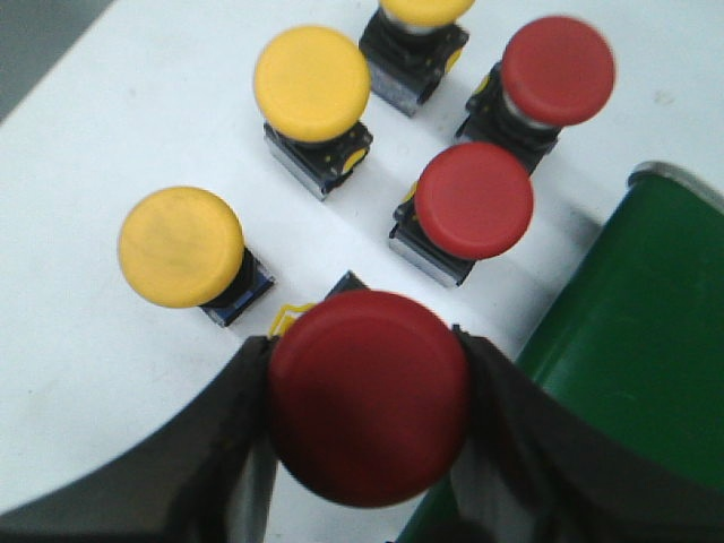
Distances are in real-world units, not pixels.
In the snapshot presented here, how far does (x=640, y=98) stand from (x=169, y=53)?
22.6 cm

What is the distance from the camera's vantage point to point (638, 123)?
268 millimetres

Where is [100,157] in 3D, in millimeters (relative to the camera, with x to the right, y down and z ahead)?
(-119, -40, 252)

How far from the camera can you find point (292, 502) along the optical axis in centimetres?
23.0

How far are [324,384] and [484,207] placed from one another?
0.095m

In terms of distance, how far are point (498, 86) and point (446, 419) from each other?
150mm

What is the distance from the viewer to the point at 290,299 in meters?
0.245

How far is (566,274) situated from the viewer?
253 millimetres

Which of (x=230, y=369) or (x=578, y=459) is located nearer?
(x=578, y=459)

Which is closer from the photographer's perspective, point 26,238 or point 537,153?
point 537,153

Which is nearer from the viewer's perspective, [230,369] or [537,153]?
[230,369]

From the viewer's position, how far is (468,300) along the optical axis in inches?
9.80

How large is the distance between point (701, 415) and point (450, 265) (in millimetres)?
95

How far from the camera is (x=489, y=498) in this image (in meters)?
0.096

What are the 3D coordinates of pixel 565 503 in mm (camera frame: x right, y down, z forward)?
(25, 31, 68)

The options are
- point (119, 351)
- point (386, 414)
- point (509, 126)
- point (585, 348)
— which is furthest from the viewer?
point (119, 351)

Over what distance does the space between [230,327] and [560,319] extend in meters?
0.136

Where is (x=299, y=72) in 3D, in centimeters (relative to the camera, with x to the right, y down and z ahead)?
(-2.1, -5.7, 18.1)

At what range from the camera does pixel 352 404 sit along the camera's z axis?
0.340 feet

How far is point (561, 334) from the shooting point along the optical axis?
18.0 cm

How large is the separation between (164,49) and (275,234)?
103 millimetres

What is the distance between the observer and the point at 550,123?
0.616ft

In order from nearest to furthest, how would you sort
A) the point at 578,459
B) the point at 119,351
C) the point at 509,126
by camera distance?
the point at 578,459, the point at 509,126, the point at 119,351
